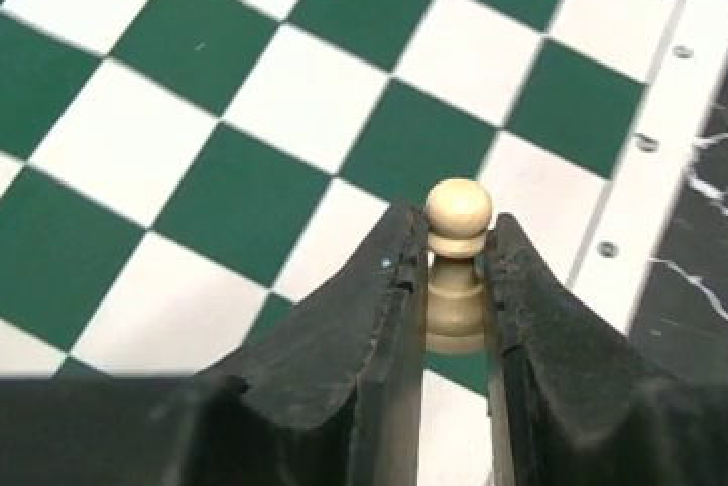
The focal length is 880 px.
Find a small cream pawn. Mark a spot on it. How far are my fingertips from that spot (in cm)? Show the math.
Where the fingertips would meet: at (454, 229), depth ~ 14.9 cm
Small cream pawn: at (456, 206), depth ~ 13.8 cm
Ahead = object depth - fingertip depth = 13.8 - 14.9 = -1.1 cm
Right of the fingertips ~ 0.1 cm
Down from the fingertips ~ -0.5 cm
Total distance = sqrt(ahead**2 + right**2 + down**2) = sqrt((-1.1)**2 + 0.1**2 + (-0.5)**2) = 1.2 cm
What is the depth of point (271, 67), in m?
0.260
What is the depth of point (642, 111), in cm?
27.6
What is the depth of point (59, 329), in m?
0.220
